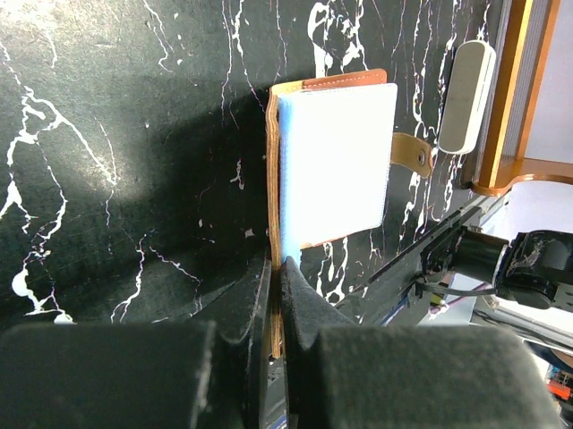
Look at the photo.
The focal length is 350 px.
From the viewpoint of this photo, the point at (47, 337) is 3 centimetres away.
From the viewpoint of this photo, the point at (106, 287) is 14 centimetres away.
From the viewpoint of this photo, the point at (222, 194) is 18 centimetres away.
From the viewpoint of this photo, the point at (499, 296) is 43 centimetres away.
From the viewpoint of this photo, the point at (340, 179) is 18 centimetres away.
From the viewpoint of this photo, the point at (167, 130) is 15 centimetres away.
